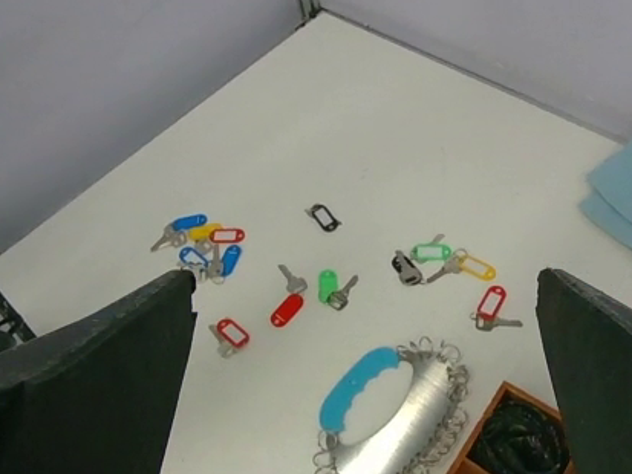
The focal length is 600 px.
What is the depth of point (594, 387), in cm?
11.2
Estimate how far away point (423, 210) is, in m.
0.80
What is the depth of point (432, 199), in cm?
80.5
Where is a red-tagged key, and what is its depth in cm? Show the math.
Position in the image: (289, 306)
Edge pixels: (272, 324), (300, 296)
Size in pixels = sqrt((300 - 272)^2 + (324 - 296)^2) = 40 px
Real size: about 4.8 cm
Depth = focal length * real size / size in pixels = 600 * 4.8 / 40 = 72.0 cm
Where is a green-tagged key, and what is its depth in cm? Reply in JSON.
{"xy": [328, 279], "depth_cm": 75.0}
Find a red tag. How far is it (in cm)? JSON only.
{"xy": [228, 329], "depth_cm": 72.3}
